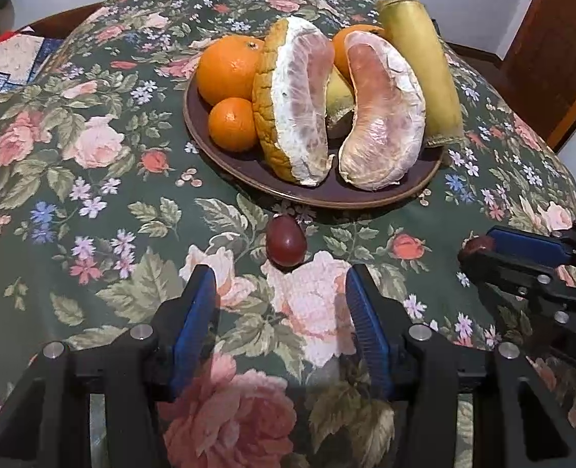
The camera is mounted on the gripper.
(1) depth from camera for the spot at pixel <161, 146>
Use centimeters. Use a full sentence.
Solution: Measured from the camera, the spot at pixel <161, 146> is 18.1 cm away.
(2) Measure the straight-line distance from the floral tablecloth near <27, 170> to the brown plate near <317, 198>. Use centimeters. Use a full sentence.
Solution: Between the floral tablecloth near <27, 170> and the brown plate near <317, 198>, the distance is 18.1 cm.
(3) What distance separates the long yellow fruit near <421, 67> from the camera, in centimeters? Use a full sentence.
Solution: From where the picture was taken, the long yellow fruit near <421, 67> is about 16.8 cm away.
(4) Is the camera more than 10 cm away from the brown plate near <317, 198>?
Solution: Yes.
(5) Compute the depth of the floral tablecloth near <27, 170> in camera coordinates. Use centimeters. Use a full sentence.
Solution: From the lens, the floral tablecloth near <27, 170> is about 14.2 cm away.
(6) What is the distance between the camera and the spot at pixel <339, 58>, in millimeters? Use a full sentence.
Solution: The camera is separated from the spot at pixel <339, 58> by 209 mm.
